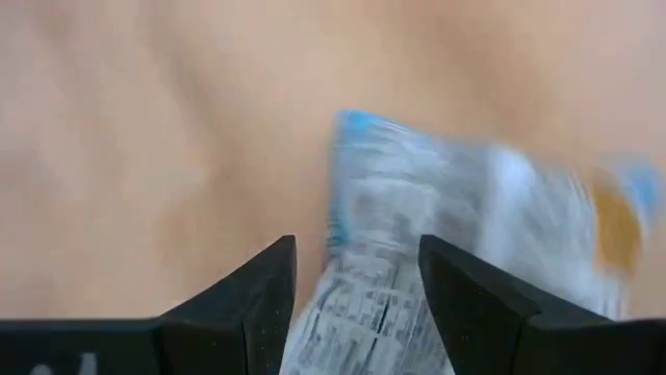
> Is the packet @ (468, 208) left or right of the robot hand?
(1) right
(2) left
1
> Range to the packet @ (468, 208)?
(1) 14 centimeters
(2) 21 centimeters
1
